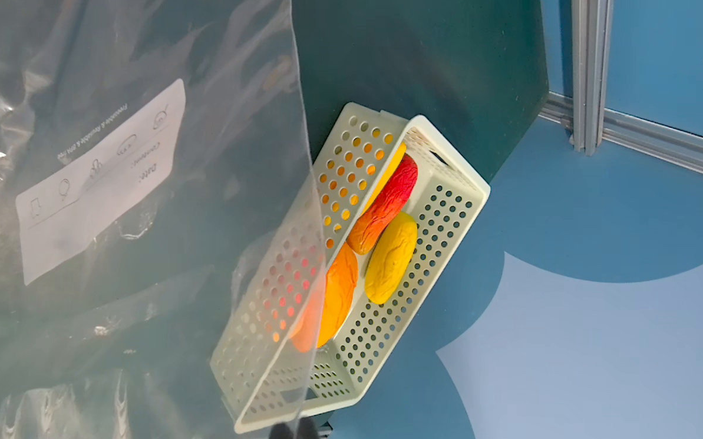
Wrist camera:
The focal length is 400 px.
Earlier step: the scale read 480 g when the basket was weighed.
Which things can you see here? I can see a perforated basket, several mango-like items, clear plastic with a white label, and a metal frame.
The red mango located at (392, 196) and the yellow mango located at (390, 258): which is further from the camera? yellow mango
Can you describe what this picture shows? A pale perforated basket holding red, orange and yellow mango-like items sits on a dark green surface, partly covered by a clear plastic sheet or bag with a white label.
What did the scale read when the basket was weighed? The scale read 480 g.
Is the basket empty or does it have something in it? It has items in it.
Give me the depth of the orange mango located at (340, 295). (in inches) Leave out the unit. 17.1
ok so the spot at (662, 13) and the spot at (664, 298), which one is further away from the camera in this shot spot at (664, 298)
